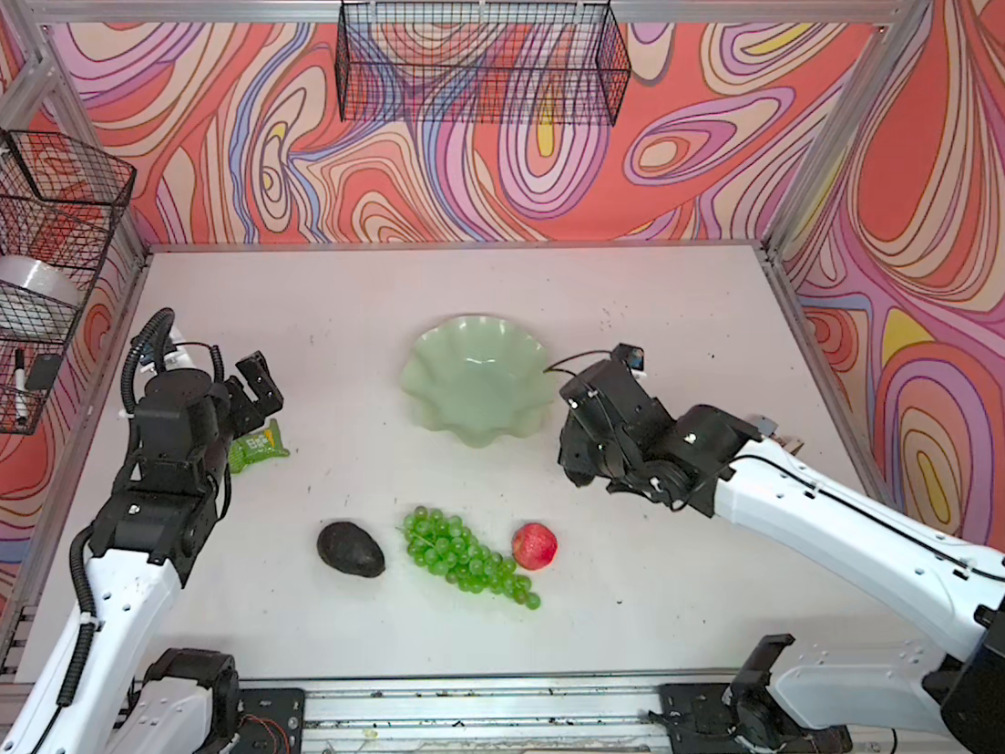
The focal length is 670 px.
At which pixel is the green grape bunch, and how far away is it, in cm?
(440, 542), 82.7 cm
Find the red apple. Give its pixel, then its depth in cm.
(534, 544), 83.4 cm
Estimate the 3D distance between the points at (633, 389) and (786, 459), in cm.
13.7
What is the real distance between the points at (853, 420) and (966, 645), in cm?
72.1
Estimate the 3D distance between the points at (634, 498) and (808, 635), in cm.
28.1
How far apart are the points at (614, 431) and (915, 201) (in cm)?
63.3
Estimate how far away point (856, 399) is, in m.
1.07
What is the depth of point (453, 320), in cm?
107.6
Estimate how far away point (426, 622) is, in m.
0.83
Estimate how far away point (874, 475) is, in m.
1.01
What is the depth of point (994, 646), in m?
0.40
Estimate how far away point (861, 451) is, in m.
1.03
